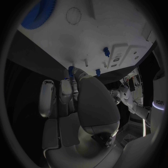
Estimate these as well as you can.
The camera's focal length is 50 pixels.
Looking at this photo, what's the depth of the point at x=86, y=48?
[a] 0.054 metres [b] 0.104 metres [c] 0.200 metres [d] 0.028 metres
b
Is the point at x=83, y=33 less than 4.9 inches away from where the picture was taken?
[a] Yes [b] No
a
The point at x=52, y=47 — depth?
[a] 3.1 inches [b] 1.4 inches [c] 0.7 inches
a
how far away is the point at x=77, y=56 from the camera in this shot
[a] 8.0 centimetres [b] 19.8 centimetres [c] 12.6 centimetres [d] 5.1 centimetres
c
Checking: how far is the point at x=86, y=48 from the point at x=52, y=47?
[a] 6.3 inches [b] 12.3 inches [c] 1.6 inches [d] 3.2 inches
d
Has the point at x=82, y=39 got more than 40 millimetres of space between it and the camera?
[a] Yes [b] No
a
